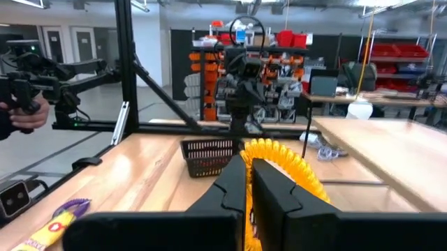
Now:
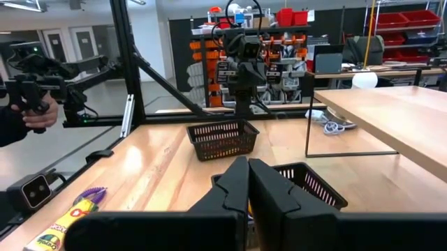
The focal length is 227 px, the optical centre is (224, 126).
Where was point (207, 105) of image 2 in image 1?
[201, 117]
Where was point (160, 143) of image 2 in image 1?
[152, 155]
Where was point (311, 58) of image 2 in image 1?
[307, 80]
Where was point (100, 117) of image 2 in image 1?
[92, 121]
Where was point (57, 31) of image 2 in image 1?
[57, 29]
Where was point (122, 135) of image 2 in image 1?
[113, 143]
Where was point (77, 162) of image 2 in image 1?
[60, 164]
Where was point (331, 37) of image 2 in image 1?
[327, 61]
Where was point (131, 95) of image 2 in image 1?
[126, 103]
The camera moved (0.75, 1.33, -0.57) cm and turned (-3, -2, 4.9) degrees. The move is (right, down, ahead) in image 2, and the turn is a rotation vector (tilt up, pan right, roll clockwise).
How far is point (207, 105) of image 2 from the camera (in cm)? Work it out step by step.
In image 1: (201, 117)
Lens distortion: small
Corrected for the turn = (201, 117) rotated by (3, 2, -4.9) degrees = (208, 107)
Shift in y = 107 - 105 = 2 px, too small to triangulate
Depth ≈ 274.5 cm
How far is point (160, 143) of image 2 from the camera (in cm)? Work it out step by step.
In image 1: (152, 155)
Lens distortion: small
Corrected for the turn = (152, 155) rotated by (3, 2, -4.9) degrees = (163, 148)
Shift in y = 148 - 143 = 5 px, too small to triangulate
Depth ≈ 61.2 cm
